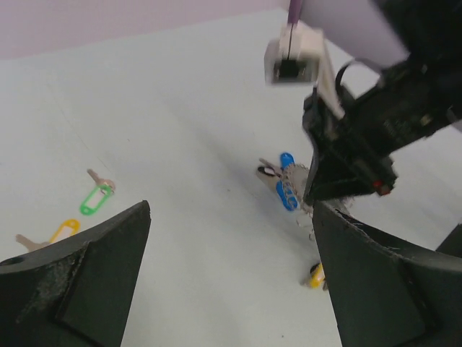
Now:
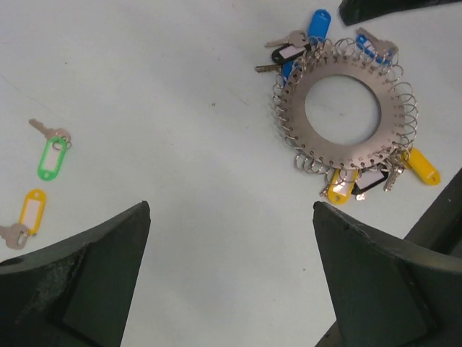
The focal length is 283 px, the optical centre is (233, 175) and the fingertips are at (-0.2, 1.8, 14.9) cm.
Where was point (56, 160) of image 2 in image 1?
[98, 201]
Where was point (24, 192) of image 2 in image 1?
[63, 220]
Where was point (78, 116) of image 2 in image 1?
[125, 175]
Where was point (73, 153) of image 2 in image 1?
[114, 199]
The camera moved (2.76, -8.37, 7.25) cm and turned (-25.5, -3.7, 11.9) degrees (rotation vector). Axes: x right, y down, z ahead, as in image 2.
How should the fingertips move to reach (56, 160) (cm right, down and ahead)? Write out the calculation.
Match in image 1: (98, 201)
Lens distortion: small
Without the rotation = (98, 201) rotated by (25.5, 3.7, -11.9) degrees = (110, 100)
Parallax in y = 100 - 160 = -60 px
Pixels from centre = 100 - 175 = -75 px
Depth = (focal length × move down - pixels from centre × move ahead) / parallax = (283 × (-8.37) - (-75) × 7.25) / (-60) = (-2368.71 - (-543.75)) / (-60) = -1824.96 / (-60) = 30.4 cm
Right of the camera ≈ -19.2 cm
Down from the camera ≈ -1.7 cm
Offset = (right, down, depth) - fingertips = (-19.2, -1.7, 30.4) - (-0.2, 1.8, 14.9) = (-19.0, -3.5, 15.5) cm
Between the fingers? no
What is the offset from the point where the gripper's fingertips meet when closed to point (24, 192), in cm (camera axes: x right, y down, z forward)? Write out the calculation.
Match in image 1: (63, 220)
Lens distortion: small
Without the rotation = (63, 220) rotated by (25.5, 3.7, -11.9) degrees = (86, 125)
Parallax in y = 125 - 192 = -67 px
Pixels from centre = 125 - 175 = -50 px
Depth = (focal length × move down - pixels from centre × move ahead) / parallax = (283 × (-8.37) - (-50) × 7.25) / (-67) = (-2368.71 - (-362.5)) / (-67) = -2006.21 / (-67) = 29.9 cm
Right of the camera ≈ -22.3 cm
Down from the camera ≈ 1.8 cm
Offset = (right, down, depth) - fingertips = (-22.3, 1.8, 29.9) - (-0.2, 1.8, 14.9) = (-22.1, 0.0, 15.0) cm
Between the fingers? no
